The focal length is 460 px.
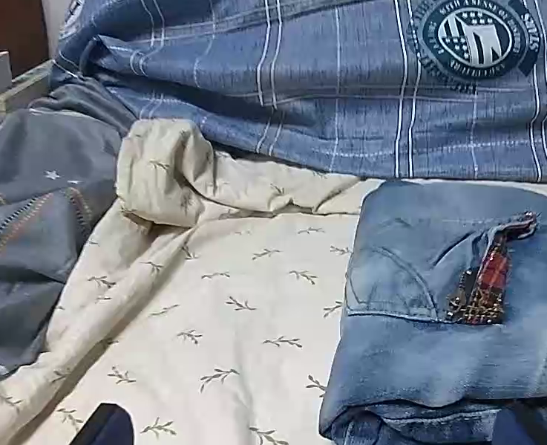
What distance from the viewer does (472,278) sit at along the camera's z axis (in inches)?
8.86

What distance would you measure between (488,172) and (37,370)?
17.80 inches

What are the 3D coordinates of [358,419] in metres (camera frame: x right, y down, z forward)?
(0.039, 0.091, 0.195)

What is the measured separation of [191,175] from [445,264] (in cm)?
28.4

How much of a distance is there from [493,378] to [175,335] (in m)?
0.22

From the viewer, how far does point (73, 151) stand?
0.49 m

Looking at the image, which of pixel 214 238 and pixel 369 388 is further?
pixel 214 238

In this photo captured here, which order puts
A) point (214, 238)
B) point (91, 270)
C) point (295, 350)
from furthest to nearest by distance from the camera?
point (214, 238), point (91, 270), point (295, 350)

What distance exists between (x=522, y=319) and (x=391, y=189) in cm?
16.6

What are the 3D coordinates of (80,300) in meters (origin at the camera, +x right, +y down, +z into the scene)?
(-0.157, 0.059, 0.342)

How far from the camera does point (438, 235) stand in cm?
27.5

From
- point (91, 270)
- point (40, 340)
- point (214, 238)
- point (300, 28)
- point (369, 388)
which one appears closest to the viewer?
point (369, 388)

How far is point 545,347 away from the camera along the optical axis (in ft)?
0.56

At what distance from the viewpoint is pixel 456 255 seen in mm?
246

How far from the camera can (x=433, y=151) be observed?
474 mm

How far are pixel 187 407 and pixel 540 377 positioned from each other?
194mm

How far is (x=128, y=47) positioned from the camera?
0.52 meters

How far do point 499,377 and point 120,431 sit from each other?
0.497 ft

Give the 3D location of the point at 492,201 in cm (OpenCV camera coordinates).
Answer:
(15.3, -1.8, 29.5)

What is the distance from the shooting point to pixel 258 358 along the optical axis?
0.923 feet

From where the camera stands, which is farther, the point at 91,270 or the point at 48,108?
the point at 48,108

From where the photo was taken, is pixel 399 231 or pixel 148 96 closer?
pixel 399 231

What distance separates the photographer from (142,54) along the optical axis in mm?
510
